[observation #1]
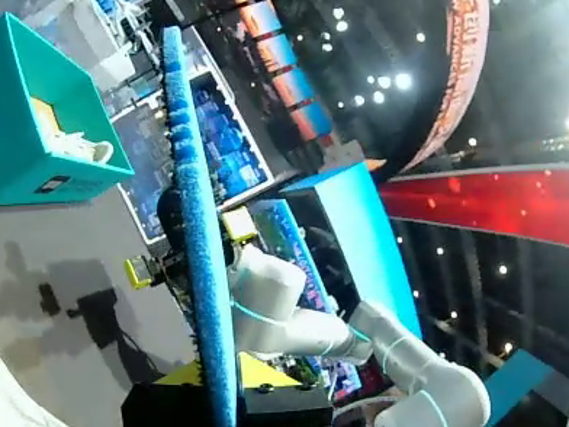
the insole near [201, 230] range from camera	0.07 m
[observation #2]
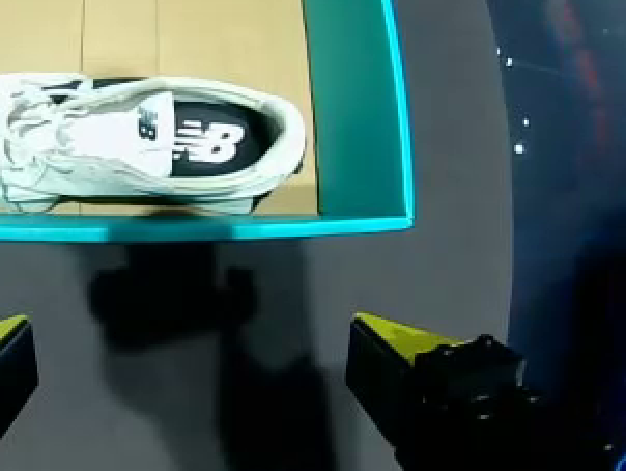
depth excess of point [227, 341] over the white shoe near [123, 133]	0.14 m
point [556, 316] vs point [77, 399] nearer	point [77, 399]
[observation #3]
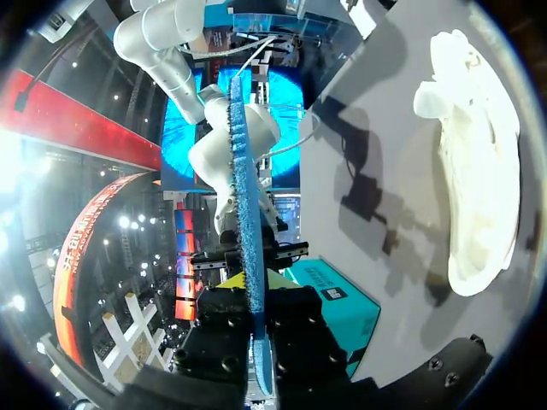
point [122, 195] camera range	3.61 m
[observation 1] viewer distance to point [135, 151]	4.57 m
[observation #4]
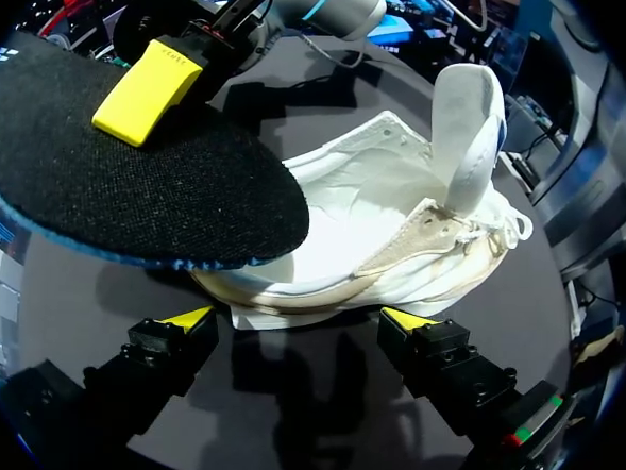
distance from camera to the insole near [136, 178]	0.05 m
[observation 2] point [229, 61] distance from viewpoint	0.36 m
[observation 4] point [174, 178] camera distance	0.06 m
